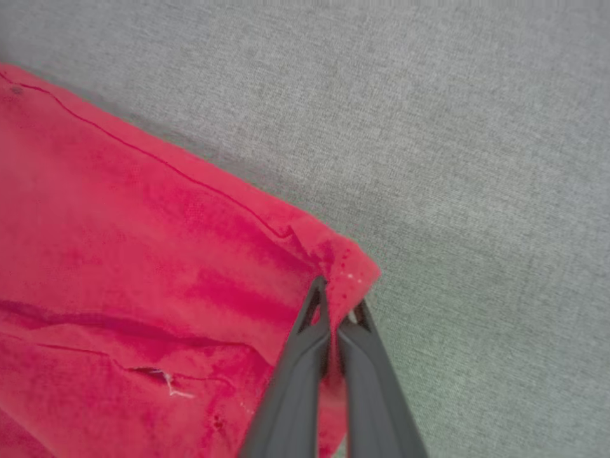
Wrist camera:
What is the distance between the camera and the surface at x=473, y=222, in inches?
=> About 5.8 inches.
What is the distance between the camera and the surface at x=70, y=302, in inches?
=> About 6.1 inches.
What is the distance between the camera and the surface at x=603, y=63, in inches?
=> About 6.3 inches.
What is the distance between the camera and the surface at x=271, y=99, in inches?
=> About 6.5 inches.
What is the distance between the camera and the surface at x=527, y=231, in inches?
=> About 5.7 inches.
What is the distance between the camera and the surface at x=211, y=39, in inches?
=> About 6.9 inches.
